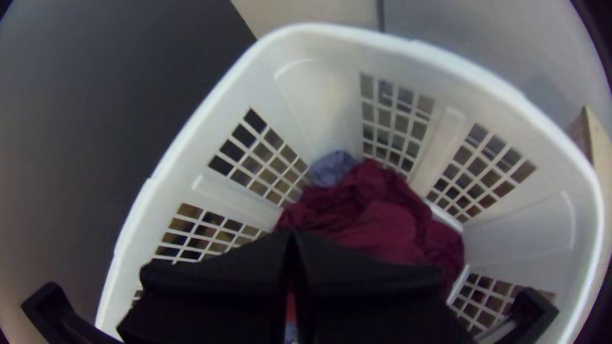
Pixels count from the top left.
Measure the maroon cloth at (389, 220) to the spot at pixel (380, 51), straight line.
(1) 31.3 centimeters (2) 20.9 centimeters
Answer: 2
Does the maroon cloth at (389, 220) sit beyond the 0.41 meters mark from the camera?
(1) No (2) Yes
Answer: 1
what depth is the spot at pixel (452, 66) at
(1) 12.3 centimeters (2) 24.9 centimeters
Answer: 1
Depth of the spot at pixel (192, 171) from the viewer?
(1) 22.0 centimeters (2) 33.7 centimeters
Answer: 1
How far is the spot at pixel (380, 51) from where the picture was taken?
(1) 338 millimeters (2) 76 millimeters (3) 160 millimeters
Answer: 3
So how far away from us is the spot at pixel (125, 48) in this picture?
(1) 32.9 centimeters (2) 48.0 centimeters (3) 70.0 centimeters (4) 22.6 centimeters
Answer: 2
